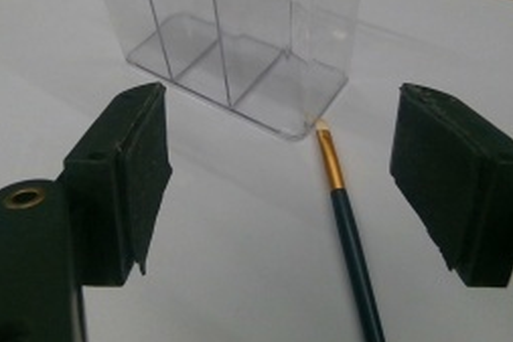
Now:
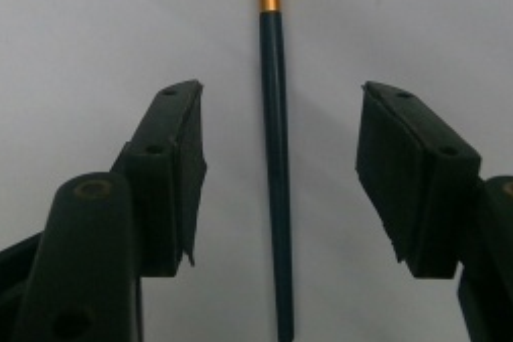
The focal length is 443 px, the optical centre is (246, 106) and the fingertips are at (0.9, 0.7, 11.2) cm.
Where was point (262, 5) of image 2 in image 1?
[331, 185]
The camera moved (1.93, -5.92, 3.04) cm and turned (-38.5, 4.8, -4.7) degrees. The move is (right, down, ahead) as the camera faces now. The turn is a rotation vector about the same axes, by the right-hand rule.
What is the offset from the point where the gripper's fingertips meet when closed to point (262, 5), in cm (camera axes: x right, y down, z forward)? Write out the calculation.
Same point in image 1: (331, 185)
Lens distortion: small
Without the rotation = (331, 185) rotated by (38.5, -4.8, 4.7) degrees = (305, -126)
Disparity in y = -126 - 5 = -131 px
Pixels from centre = -126 - 106 = -232 px
Depth = (focal length * move down - pixels from centre * move ahead) / disparity = (443 * (-5.92) - (-232) * 3.04) / (-131) = (-2622.56 - (-705.28)) / (-131) = -1917.28 / (-131) = 14.6 cm
Right of the camera = (x - centre x) * depth / focal length = (262 - 246) * 14.6 / 443 = 0.5 cm
Down from the camera = (y - centre y) * depth / focal length = (5 - 106) * 14.6 / 443 = -3.3 cm
Offset = (right, down, depth) - fingertips = (0.5, -3.3, 14.6) - (0.9, 0.7, 11.2) = (-0.4, -4.0, 3.4) cm
Would closing now pinch that exact spot? no
